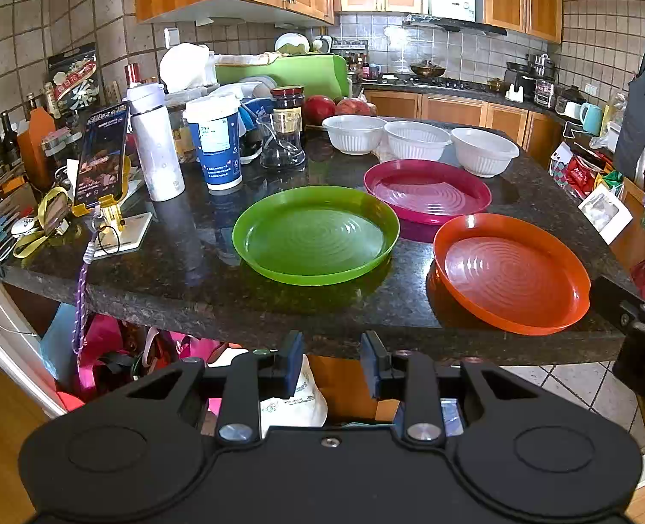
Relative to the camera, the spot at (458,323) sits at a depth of 25.5 centimetres.
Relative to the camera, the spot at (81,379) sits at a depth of 50.8 centimetres.
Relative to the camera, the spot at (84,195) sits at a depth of 32.7 centimetres.
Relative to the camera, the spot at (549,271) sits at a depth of 29.6 centimetres.
